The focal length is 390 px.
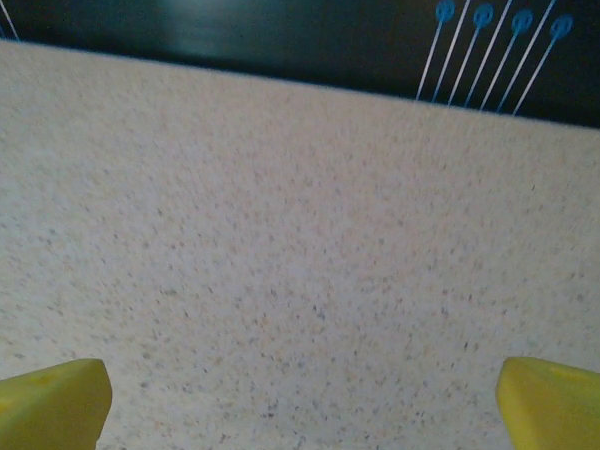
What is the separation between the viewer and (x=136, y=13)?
446mm

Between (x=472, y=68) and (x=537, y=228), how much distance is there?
0.200 metres

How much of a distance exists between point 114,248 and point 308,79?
302 millimetres

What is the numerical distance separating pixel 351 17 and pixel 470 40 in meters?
0.125

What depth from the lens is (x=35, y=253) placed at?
274 millimetres

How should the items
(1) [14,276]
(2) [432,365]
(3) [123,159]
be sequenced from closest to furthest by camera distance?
(2) [432,365], (1) [14,276], (3) [123,159]

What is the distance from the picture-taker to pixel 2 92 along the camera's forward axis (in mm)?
397

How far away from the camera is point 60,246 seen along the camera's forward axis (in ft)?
0.917

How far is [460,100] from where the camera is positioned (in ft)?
1.479

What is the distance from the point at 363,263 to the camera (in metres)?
0.287

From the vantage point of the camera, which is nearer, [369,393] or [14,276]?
[369,393]

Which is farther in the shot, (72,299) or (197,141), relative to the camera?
(197,141)

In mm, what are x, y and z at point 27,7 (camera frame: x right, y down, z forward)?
(-324, -258, 463)

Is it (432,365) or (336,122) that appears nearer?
(432,365)

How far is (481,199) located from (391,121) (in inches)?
4.93

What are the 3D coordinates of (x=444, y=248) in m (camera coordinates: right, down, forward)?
(0.111, 0.018, 0.302)

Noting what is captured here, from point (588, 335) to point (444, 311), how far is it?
0.097 m

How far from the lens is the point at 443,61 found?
1.392ft

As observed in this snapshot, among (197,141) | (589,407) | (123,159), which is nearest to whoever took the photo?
(589,407)

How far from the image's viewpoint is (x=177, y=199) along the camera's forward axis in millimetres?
317

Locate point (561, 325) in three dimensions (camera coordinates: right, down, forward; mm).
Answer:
(178, 69, 265)

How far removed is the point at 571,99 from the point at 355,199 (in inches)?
11.53

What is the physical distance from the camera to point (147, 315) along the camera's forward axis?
249 mm
